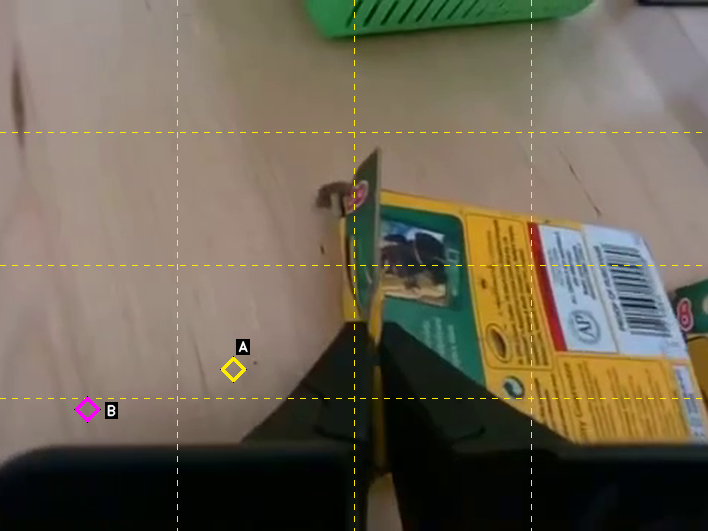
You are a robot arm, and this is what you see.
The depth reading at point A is 106 millimeters.
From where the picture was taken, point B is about 93 millimeters away.
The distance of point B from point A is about 30 millimeters.
